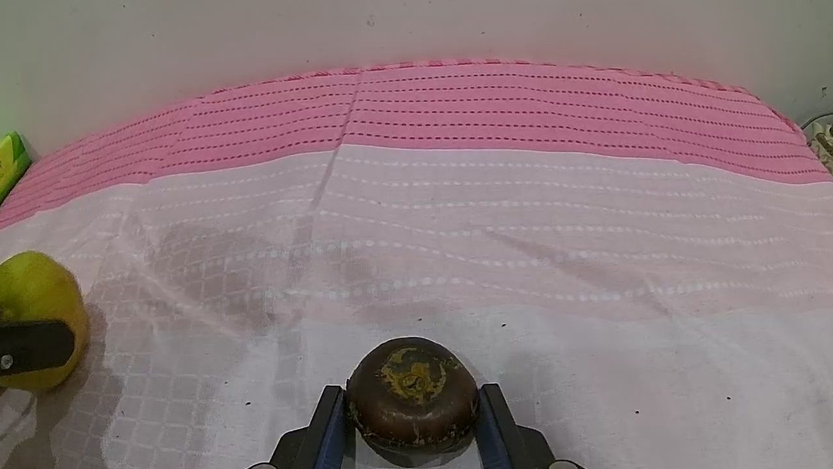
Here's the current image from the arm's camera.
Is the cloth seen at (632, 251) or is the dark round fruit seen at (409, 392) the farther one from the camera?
the cloth
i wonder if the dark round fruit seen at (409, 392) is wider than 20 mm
yep
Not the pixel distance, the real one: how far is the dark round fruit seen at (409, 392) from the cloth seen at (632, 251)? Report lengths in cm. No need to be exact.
roughly 13 cm
